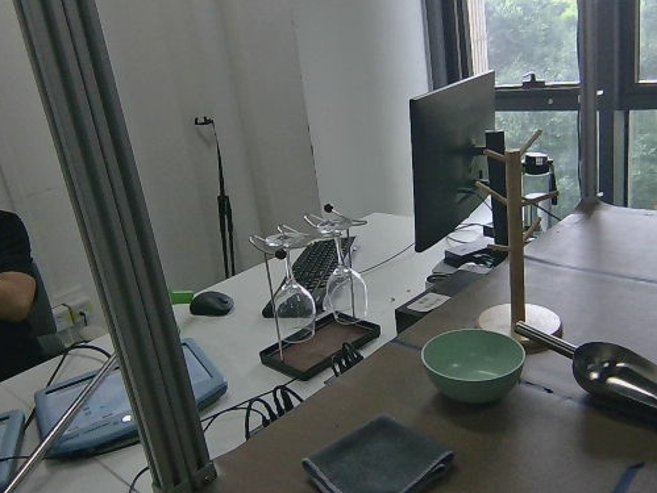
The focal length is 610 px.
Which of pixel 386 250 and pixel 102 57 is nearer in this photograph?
pixel 102 57

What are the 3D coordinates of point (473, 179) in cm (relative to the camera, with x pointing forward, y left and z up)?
(120.7, -28.7, 13.3)

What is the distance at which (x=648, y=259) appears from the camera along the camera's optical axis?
983mm

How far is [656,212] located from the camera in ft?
3.71

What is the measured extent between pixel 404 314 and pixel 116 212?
0.56m

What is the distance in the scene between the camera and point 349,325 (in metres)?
1.07

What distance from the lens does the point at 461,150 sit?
115.4 centimetres

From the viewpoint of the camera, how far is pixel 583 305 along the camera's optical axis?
0.90m

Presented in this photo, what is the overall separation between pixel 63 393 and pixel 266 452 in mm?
464

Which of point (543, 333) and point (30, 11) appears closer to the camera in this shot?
point (30, 11)

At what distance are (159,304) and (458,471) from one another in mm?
348

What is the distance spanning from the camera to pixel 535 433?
2.181ft

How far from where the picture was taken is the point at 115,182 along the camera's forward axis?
1.830ft

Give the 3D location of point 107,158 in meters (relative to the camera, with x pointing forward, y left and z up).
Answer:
(0.549, 0.197, 0.079)

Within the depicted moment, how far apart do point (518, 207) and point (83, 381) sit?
739 millimetres

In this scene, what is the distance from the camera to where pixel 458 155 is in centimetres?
114.7

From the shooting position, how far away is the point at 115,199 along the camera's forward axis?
562 mm

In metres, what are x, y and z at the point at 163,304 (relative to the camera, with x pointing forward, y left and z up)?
(0.609, 0.162, -0.057)

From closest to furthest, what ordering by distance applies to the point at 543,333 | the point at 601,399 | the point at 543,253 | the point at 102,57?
1. the point at 102,57
2. the point at 601,399
3. the point at 543,333
4. the point at 543,253

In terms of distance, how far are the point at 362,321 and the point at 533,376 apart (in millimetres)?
365

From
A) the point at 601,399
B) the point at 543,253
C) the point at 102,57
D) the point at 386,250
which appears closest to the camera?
the point at 102,57

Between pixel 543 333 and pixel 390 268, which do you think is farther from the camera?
pixel 390 268

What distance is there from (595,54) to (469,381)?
86.7 cm
